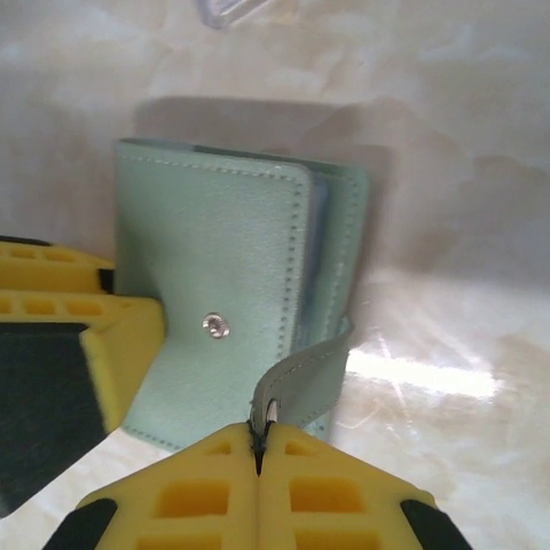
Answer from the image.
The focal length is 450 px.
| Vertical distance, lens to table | 13.3 cm |
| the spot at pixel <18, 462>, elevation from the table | 6.8 cm |
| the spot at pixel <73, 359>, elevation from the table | 5.6 cm |
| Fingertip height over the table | 6.1 cm |
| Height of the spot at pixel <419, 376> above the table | 0.0 cm |
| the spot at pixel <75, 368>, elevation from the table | 5.6 cm |
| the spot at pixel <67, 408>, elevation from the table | 5.8 cm |
